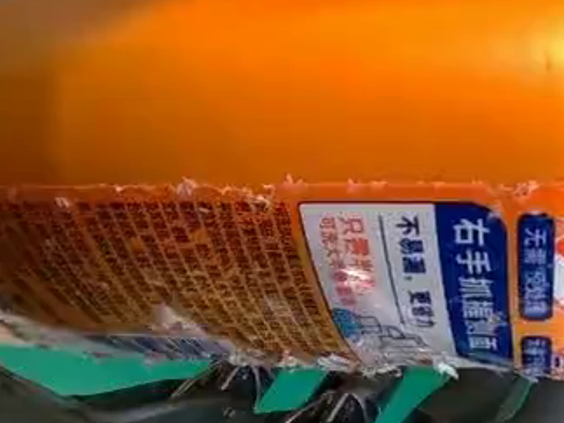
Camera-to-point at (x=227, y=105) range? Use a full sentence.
From the viewpoint of this photo, the point at (x=227, y=105) is 0.099m away.

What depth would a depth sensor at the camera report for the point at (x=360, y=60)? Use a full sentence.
The image puts the point at (x=360, y=60) at a depth of 0.092m.

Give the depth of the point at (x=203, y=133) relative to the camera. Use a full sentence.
The range from the camera to the point at (x=203, y=133) is 0.101m.

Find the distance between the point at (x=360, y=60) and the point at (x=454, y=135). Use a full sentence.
A string stretched from the point at (x=360, y=60) to the point at (x=454, y=135) would measure 0.014m.

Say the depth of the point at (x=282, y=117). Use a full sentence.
Along the camera's viewing axis, the point at (x=282, y=117) is 0.097m out.

